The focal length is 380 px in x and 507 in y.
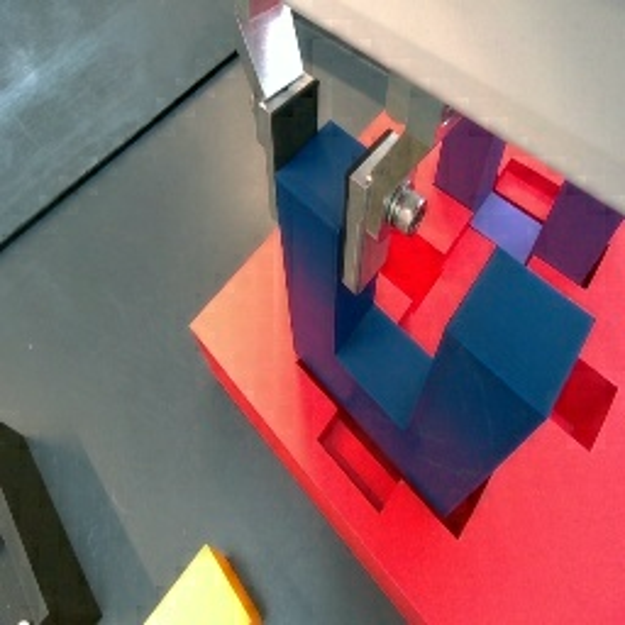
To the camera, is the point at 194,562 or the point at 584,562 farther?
the point at 194,562

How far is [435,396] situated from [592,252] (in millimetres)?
139

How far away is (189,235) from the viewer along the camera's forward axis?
33.5 centimetres

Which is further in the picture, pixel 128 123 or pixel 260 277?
pixel 128 123

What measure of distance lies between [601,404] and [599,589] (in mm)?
76

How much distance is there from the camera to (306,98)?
0.136 meters

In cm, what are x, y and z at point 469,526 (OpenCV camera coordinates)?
(7.6, 7.4, 17.5)

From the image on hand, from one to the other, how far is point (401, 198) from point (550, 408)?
60mm

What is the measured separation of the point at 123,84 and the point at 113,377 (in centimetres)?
23.7

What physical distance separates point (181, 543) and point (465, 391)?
0.630 feet

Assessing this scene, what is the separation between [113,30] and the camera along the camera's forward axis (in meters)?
0.380

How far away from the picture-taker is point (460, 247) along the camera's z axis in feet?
0.824

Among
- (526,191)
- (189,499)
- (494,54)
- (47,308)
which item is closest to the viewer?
(494,54)

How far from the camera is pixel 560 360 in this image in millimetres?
106

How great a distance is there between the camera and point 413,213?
0.114 meters

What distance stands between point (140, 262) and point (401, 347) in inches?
9.49

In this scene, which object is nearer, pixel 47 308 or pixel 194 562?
pixel 194 562

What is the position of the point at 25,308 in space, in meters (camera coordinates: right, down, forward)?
(-0.236, -0.002, 0.318)

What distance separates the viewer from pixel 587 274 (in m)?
0.232

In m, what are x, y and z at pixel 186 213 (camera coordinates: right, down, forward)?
(-0.108, -0.067, 0.346)

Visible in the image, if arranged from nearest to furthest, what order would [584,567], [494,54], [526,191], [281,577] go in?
[494,54] → [584,567] → [281,577] → [526,191]

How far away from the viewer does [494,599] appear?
0.163m

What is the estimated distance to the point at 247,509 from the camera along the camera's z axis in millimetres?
239
